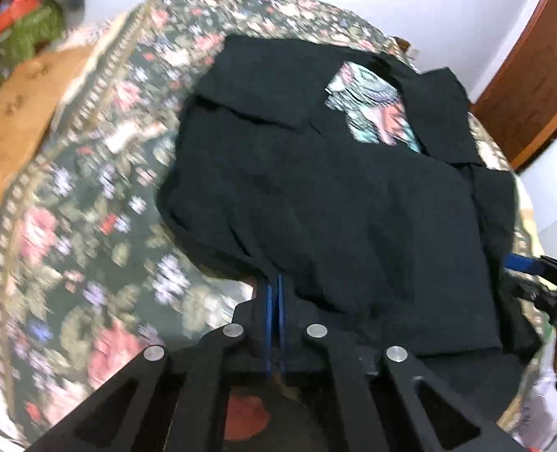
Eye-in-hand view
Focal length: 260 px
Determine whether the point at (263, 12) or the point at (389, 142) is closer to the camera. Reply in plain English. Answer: The point at (389, 142) is closest.
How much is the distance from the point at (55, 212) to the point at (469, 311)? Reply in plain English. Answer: ~36.8 cm
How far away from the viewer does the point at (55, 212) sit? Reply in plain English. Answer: I'd estimate 17.5 cm.
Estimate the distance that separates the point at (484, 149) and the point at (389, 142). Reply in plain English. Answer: Roughly 24.2 cm.
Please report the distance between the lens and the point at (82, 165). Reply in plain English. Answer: It's 20.2 cm away.
